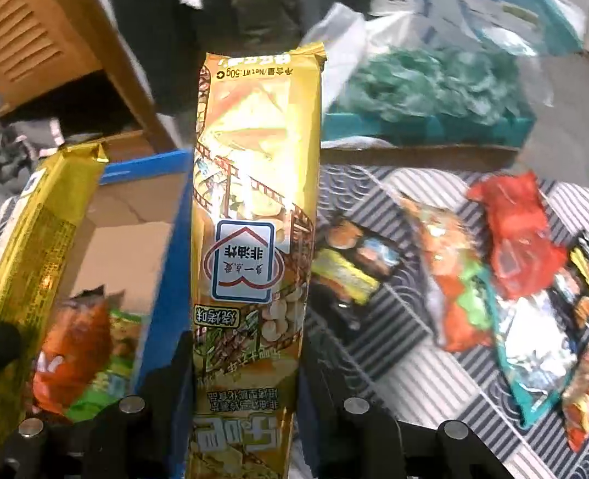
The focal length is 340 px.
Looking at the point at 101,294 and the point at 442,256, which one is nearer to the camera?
the point at 442,256

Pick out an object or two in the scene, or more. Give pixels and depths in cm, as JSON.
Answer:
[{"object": "patterned blanket", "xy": [450, 385], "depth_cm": 26.5}, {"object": "small dark packet", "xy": [352, 263], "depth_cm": 30.1}]

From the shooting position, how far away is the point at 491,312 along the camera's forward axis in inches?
9.87

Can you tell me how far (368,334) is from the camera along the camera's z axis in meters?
0.297

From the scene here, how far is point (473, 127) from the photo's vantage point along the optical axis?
42.3cm

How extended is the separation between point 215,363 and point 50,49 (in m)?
0.797

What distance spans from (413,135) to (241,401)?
1.485 feet

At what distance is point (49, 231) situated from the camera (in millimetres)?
143

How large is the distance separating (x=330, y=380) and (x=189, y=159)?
261mm

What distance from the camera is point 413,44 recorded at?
1.588 ft

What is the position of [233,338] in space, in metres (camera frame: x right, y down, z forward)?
(-0.018, 0.029, 0.095)

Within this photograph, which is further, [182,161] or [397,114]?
[397,114]

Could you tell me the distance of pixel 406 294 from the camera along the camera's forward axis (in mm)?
312

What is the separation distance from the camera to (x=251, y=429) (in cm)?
9.6

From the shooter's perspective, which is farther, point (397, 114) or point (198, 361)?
point (397, 114)

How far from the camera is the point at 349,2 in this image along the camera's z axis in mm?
479

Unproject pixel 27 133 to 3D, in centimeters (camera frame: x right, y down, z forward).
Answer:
(-79.5, -34.5, 76.1)

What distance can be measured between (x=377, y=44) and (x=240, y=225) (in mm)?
503
